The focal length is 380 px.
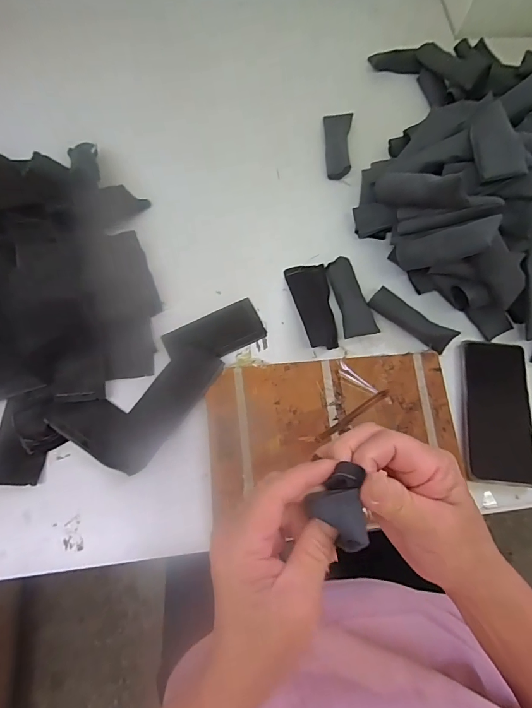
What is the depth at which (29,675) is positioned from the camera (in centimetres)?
99.7

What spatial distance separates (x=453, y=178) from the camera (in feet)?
1.216

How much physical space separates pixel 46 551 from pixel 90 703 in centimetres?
97.4

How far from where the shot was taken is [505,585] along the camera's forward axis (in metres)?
0.228

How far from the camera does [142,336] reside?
44.8 centimetres

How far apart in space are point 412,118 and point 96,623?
136.7 centimetres

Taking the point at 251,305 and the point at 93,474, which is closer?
the point at 93,474

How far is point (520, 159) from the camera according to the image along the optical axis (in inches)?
15.45

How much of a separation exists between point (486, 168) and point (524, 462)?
0.322 m

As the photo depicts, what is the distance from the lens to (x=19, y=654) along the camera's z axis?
98.3 centimetres

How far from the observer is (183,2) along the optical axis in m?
0.729

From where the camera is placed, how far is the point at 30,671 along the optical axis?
39.44 inches

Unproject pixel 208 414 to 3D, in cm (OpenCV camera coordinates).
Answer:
(-6.4, 6.7, 42.6)

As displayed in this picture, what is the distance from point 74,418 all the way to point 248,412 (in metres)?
0.188

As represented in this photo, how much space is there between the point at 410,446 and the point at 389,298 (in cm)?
27.3

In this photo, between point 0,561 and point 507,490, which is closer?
point 0,561

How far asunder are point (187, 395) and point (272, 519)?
25.5cm

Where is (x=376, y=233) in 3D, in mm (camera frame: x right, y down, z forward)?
(144, -157, 497)

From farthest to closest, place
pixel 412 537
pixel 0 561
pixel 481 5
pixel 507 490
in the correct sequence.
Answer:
pixel 481 5 > pixel 507 490 > pixel 0 561 > pixel 412 537

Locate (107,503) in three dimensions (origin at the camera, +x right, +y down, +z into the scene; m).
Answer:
(-0.166, 0.157, 0.402)

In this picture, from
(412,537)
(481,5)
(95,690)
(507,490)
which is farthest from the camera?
(95,690)

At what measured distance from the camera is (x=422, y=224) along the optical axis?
0.438 metres

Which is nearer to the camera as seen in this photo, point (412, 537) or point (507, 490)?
point (412, 537)
